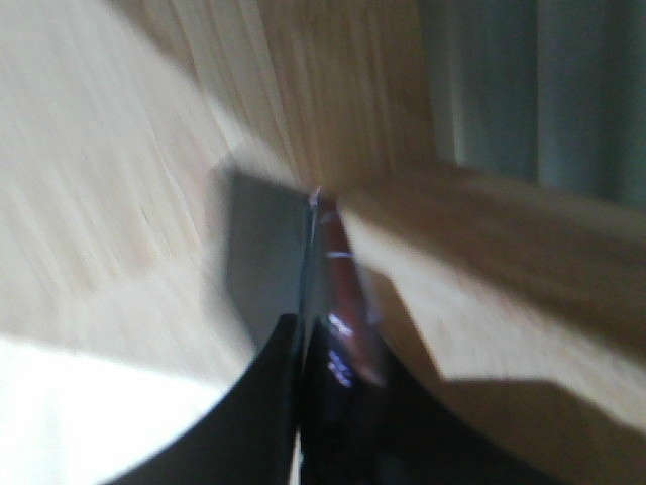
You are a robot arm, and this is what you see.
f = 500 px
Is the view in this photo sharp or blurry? Mostly blurry
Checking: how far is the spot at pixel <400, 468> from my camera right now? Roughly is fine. 69 mm
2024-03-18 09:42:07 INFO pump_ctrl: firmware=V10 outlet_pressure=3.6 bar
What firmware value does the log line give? V10
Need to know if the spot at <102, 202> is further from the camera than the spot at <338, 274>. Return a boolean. true
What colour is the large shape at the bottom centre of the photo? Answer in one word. Black
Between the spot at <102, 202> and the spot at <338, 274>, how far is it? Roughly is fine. 198 mm
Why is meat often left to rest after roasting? Resting lets the juices settle back through the meat so that fewer run out when it is cut.
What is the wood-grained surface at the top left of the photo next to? It is next to a white area at the lower left.
